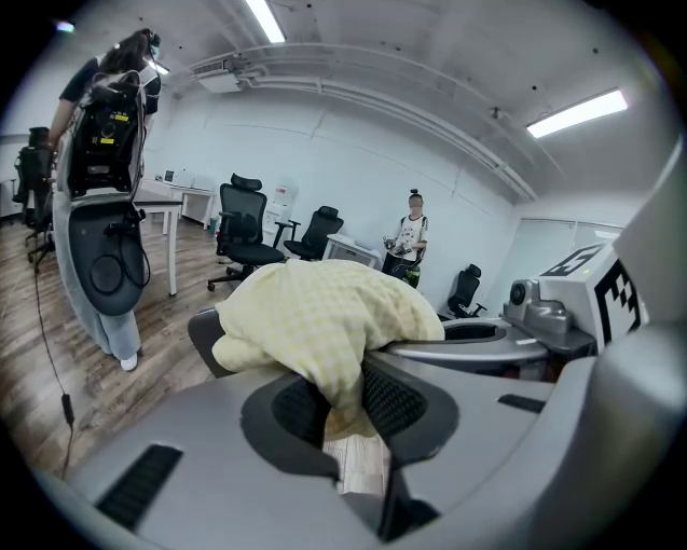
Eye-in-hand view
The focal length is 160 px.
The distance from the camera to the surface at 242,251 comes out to 1.22 m.
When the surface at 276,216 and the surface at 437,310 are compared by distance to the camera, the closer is the surface at 276,216.
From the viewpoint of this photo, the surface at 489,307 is 2.21 m away.
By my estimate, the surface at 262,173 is 2.24 m from the camera.
